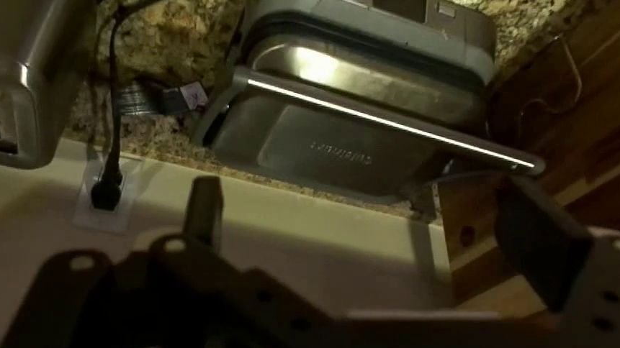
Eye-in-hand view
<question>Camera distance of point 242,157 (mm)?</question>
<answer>656 mm</answer>
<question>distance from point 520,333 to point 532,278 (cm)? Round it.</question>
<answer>6 cm</answer>
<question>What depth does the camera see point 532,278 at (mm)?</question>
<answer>148 mm</answer>
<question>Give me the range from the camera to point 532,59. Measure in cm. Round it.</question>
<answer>71 cm</answer>
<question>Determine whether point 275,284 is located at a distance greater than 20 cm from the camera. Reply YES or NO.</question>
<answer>NO</answer>
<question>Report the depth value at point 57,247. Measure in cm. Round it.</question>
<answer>62 cm</answer>
